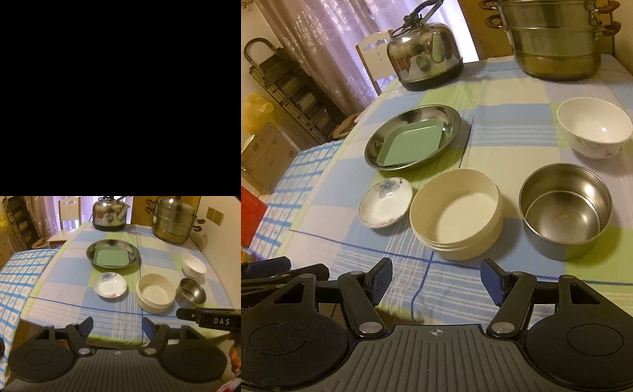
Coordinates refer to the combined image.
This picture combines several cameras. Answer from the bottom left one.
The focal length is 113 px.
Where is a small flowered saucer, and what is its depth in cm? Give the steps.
Location: (110, 286)
Edges: (93, 285), (127, 285)
Apparent size = 127 - 93 = 34 px
Physical size: about 10.4 cm
Distance = focal length * physical size / apparent size = 113 * 10.4 / 34 = 34.6 cm
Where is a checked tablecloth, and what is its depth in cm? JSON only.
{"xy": [68, 268], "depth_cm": 39.9}
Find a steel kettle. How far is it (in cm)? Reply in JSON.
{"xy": [110, 215], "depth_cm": 54.0}
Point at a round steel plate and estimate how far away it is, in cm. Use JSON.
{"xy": [90, 249], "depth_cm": 43.6}
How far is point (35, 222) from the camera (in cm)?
136.8
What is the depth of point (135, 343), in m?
0.254
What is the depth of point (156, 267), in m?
0.429
